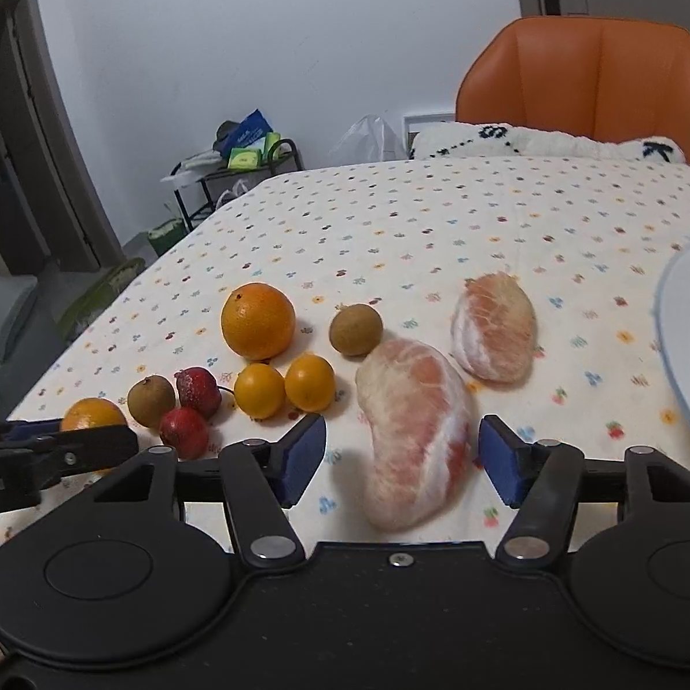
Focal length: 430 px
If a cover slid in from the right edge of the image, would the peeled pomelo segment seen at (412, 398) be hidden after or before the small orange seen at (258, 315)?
before
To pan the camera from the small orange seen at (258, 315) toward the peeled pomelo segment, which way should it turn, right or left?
right
